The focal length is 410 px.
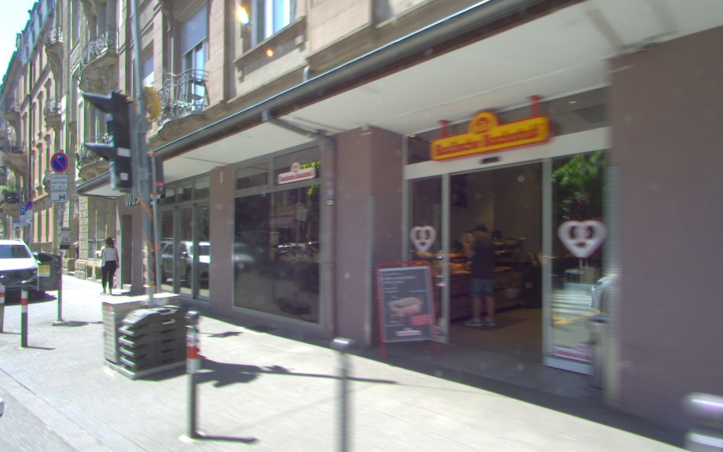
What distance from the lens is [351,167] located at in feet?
19.1

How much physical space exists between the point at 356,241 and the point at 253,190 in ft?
9.69

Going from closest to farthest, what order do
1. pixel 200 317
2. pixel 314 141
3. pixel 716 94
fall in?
pixel 716 94, pixel 314 141, pixel 200 317

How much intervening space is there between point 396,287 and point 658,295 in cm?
287

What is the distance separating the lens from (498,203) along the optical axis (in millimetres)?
9127

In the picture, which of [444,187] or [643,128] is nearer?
[643,128]

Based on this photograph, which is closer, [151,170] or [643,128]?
[643,128]

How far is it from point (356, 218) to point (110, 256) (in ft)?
33.4

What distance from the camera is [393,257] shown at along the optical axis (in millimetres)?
6253

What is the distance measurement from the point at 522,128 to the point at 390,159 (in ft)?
7.16

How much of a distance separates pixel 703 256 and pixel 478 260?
3944mm

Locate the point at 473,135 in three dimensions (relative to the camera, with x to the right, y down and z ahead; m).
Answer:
(1.36, -1.05, 5.02)

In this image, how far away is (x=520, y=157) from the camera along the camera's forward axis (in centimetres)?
471

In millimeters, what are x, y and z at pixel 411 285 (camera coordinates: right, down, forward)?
(654, 746, 5322)

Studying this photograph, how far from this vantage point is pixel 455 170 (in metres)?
5.37

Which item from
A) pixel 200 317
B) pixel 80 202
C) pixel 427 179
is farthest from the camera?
pixel 80 202

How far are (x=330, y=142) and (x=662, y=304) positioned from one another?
4.54 metres

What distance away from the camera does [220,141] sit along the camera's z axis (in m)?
6.63

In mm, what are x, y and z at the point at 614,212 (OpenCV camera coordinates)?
(2140, -107, 3451)

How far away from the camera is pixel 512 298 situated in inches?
345

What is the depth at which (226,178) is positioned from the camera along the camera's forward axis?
858 centimetres

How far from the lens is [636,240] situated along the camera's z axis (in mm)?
3320

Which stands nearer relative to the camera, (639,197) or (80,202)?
(639,197)
